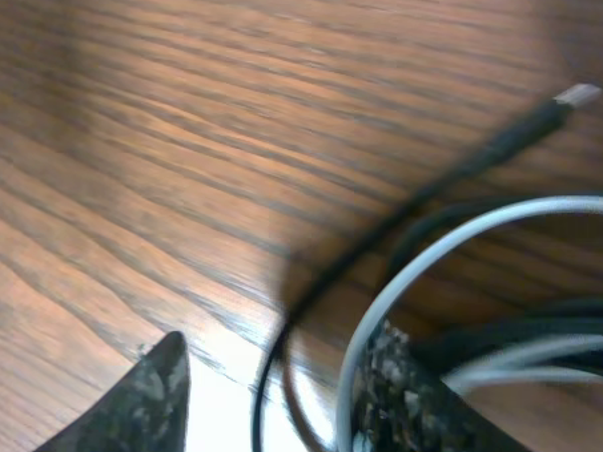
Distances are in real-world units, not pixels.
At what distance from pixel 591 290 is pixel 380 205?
5.6 cm

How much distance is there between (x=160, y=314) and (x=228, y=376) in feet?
0.097

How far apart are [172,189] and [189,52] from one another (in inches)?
1.84

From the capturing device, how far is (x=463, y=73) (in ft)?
0.405

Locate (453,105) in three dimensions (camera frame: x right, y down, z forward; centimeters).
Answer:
(4.2, -3.4, 12.3)

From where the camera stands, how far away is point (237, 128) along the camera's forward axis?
136 millimetres

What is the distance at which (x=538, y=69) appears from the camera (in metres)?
0.120

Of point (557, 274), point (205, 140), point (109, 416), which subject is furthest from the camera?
point (205, 140)

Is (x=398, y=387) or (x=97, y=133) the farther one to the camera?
(x=97, y=133)

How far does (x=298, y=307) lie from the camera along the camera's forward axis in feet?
0.420

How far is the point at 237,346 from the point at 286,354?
15mm

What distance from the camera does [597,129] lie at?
116mm

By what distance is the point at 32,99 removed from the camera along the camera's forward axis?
0.507 feet

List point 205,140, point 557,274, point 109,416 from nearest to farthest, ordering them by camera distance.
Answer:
point 109,416 → point 557,274 → point 205,140

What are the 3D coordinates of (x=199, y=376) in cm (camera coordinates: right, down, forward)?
(-3.2, 4.7, 13.2)

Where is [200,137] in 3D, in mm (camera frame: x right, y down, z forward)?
(-33, -29, 139)

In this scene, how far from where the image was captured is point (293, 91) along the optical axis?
0.133 metres

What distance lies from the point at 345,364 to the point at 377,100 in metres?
0.076

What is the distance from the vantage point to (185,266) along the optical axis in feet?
0.447

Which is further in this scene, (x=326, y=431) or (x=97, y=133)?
(x=97, y=133)

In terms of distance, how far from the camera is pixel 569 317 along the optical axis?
0.366 ft

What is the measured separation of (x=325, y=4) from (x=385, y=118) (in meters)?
0.042
